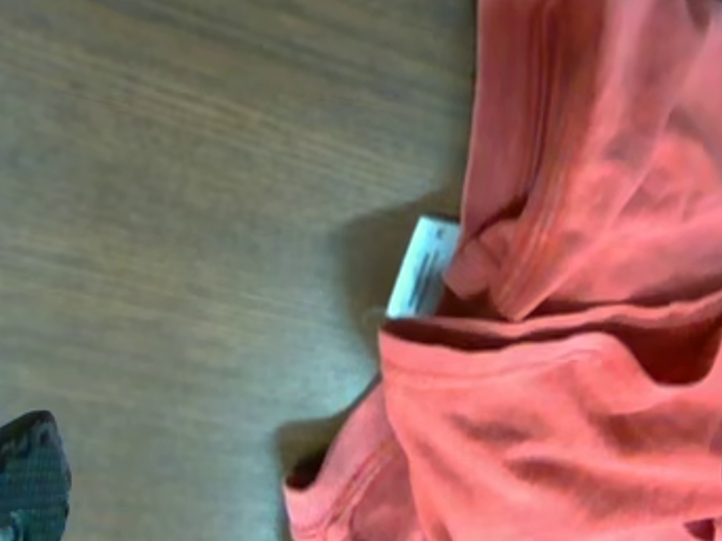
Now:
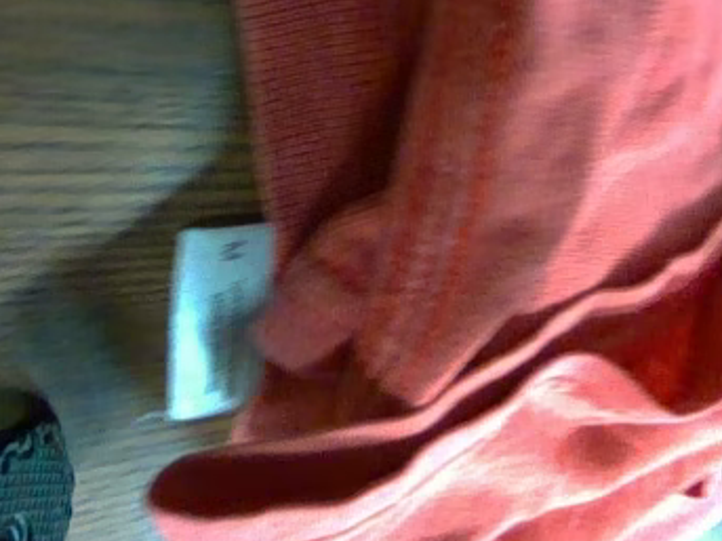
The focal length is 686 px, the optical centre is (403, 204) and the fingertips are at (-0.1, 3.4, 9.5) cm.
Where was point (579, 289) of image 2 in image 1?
[612, 298]
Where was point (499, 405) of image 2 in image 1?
[559, 340]
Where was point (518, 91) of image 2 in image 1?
[579, 172]
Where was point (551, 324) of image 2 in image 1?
[591, 310]
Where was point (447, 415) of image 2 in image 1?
[529, 334]
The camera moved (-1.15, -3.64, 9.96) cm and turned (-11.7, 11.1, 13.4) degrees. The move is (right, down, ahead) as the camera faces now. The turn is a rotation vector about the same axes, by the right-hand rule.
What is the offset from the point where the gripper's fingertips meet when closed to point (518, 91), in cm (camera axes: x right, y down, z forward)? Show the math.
In image 1: (579, 172)
Lens distortion: small
Without the rotation = (579, 172) rotated by (11.7, -11.1, -13.4) degrees = (418, 7)
Disparity in x = 418 - 518 = -100 px
Pixels from centre = 418 - 403 = 15 px
Depth = (focal length × move right - pixels from centre × move ahead) / disparity = (686 × (-1.15) - 15 × 9.96) / (-100) = (-788.9 - 149.4) / (-100) = -938.3 / (-100) = 9.4 cm
Right of the camera = (x - centre x) × depth / focal length = (518 - 403) × 9.4 / 686 = 1.6 cm
Down from the camera = (y - centre y) × depth / focal length = (91 - 204) × 9.4 / 686 = -1.5 cm
Offset = (right, down, depth) - fingertips = (1.6, -1.5, 9.4) - (-0.1, 3.4, 9.5) = (1.7, -4.9, -0.1) cm
Between the fingers? no
